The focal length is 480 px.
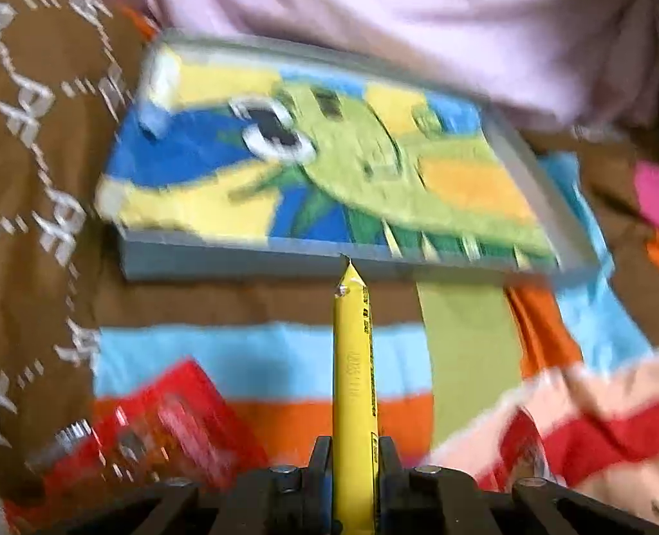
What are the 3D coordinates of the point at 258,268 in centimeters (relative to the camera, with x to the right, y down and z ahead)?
(-3.9, 0.0, 26.4)

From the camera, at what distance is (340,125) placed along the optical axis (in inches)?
15.81

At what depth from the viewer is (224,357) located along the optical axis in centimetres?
25.1

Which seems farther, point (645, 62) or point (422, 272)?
point (645, 62)

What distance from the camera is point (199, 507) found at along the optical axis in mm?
88

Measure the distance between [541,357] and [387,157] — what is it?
201 mm

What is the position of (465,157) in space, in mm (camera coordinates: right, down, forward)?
(128, -108, 440)

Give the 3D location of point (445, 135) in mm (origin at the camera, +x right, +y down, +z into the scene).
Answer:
(112, -132, 453)

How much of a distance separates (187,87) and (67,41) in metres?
0.146

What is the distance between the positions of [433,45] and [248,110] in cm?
20.4

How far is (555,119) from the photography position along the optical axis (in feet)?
1.675

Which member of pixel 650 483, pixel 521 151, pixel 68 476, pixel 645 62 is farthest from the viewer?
pixel 645 62

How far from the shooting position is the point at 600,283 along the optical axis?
0.378m

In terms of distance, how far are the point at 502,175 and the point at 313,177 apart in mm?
203

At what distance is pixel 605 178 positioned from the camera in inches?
15.92

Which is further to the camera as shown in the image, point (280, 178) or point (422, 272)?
point (280, 178)

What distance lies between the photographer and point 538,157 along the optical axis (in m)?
0.467

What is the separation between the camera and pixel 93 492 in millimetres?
163

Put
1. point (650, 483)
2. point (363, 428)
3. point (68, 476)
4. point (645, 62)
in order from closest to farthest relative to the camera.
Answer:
point (363, 428)
point (68, 476)
point (650, 483)
point (645, 62)

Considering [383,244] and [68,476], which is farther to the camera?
[383,244]

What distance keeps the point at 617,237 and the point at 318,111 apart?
11.46 inches

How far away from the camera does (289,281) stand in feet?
0.941

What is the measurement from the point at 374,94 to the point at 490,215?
0.164m
